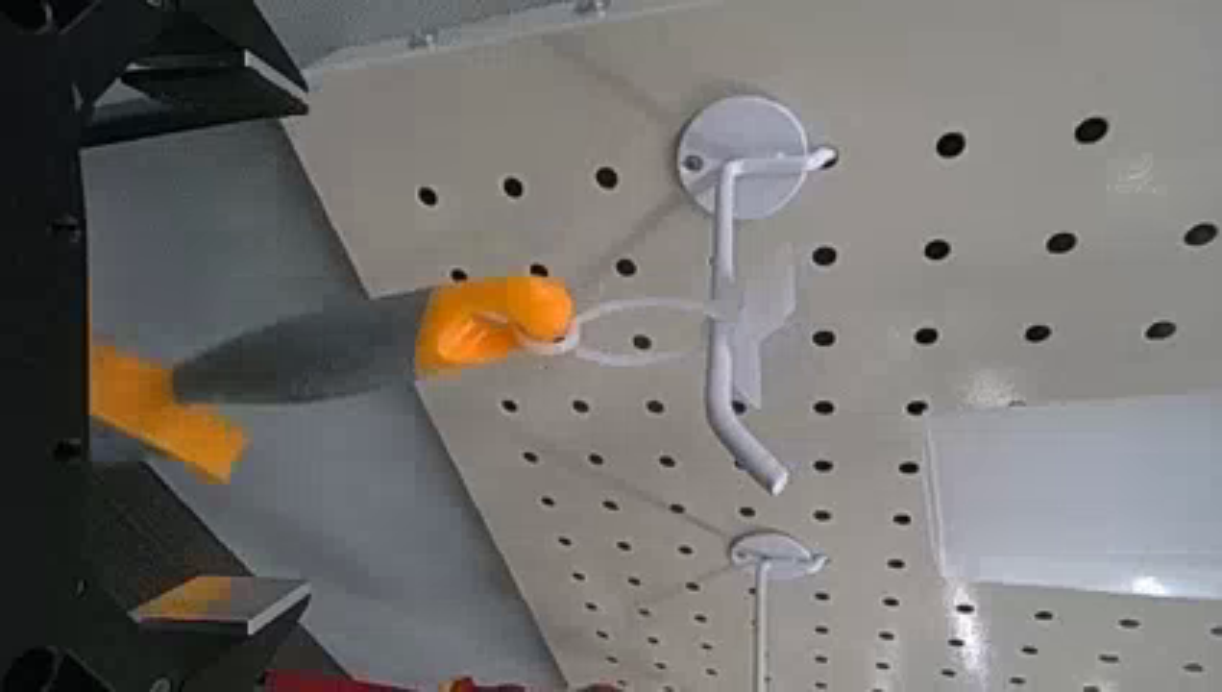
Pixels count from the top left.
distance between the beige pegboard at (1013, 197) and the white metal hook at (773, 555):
16.6 centimetres
